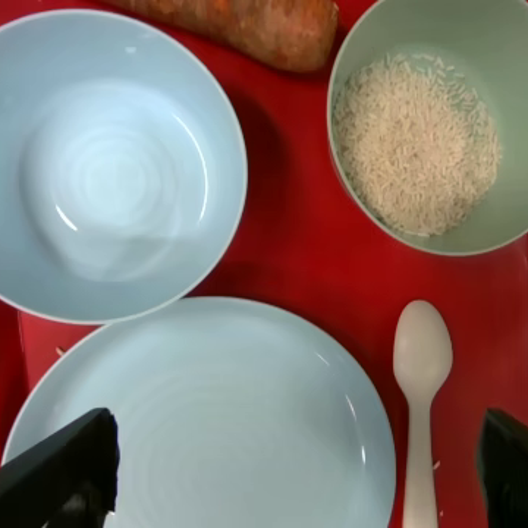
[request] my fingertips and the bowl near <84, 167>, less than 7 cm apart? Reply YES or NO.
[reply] NO
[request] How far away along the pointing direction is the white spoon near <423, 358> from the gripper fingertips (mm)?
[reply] 135 mm forward.
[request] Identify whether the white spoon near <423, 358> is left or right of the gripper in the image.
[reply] Easy: right.
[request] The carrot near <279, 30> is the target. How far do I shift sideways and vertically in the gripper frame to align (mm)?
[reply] It's 9 mm left and 73 mm up in the gripper's frame.
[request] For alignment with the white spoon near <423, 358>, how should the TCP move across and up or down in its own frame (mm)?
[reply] Shift 65 mm right and 84 mm down.
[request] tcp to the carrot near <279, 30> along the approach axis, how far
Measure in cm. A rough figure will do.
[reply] Still 16 cm.
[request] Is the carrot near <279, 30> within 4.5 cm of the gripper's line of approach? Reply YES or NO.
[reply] NO
